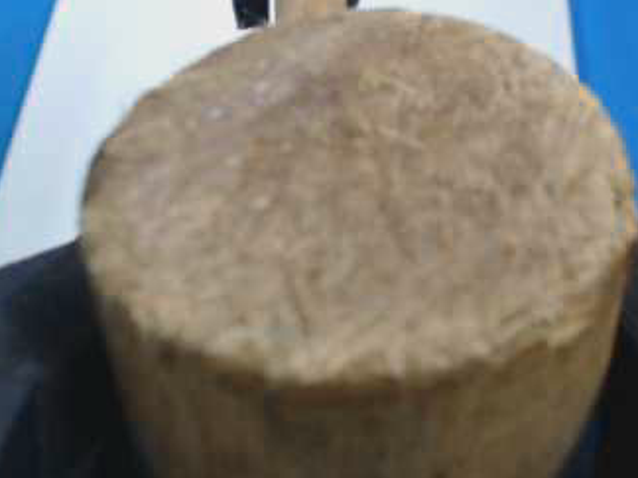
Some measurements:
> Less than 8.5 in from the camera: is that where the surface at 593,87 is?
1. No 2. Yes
1.
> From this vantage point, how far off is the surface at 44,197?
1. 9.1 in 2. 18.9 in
2.
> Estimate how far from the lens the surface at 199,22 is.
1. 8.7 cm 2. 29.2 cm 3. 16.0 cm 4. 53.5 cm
4.
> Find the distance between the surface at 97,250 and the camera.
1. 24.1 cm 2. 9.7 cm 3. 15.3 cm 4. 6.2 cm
2.
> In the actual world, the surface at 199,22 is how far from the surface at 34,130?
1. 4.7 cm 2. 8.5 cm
2.
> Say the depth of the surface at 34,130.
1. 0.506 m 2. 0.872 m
1.
